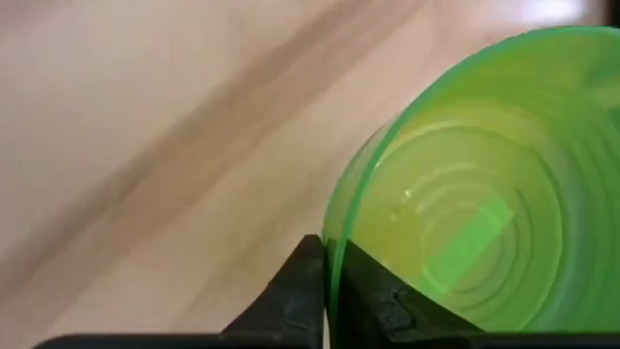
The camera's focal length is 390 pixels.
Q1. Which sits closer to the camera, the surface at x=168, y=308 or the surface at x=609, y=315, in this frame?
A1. the surface at x=168, y=308

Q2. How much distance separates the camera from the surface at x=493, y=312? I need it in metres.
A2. approximately 0.142 m

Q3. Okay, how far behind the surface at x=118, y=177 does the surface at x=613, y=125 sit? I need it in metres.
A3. approximately 0.026 m

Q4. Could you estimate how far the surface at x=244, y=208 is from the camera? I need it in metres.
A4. approximately 0.132 m

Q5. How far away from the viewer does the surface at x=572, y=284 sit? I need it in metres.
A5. approximately 0.142 m

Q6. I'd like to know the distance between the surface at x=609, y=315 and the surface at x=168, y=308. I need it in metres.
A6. approximately 0.149 m

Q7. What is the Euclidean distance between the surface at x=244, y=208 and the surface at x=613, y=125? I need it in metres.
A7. approximately 0.121 m

